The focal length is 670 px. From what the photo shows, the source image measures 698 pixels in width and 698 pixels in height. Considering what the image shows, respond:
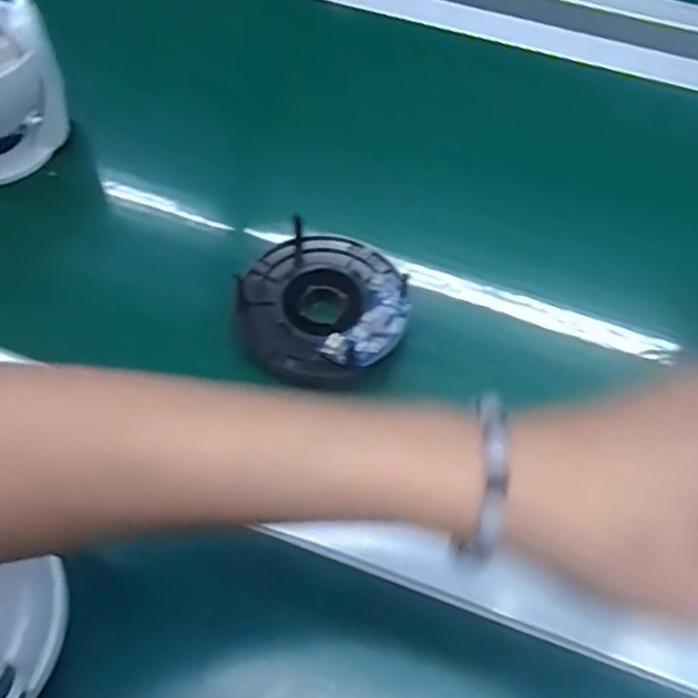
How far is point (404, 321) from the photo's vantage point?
1.283 ft

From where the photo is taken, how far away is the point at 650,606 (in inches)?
6.75

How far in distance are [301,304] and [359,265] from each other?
0.045 m

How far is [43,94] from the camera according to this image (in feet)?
1.469

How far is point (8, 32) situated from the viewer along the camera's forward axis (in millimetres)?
403

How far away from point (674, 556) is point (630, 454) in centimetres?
2.7

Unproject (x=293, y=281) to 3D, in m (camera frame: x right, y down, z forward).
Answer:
(-0.034, -0.041, 0.409)

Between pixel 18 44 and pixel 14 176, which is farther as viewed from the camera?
pixel 14 176

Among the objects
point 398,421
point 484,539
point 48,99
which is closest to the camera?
point 484,539

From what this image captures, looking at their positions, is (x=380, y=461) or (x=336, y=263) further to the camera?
(x=336, y=263)

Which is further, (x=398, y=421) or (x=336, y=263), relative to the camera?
(x=336, y=263)

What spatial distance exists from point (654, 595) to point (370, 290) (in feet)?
0.844

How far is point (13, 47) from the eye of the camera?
0.408 metres

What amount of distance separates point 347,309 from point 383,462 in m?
0.228

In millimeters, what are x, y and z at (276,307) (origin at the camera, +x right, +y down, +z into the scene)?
(-43, -25, 397)

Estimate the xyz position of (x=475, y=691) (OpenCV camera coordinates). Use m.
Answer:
(0.095, 0.256, 0.500)

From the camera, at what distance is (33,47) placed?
0.421 metres

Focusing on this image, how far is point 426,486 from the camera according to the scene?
0.187 metres

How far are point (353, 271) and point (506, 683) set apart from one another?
328 millimetres

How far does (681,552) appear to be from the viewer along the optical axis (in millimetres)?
169

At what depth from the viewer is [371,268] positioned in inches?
16.31

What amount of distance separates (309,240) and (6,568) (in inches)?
9.83

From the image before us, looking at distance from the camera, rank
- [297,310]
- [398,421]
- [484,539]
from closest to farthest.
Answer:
[484,539] → [398,421] → [297,310]
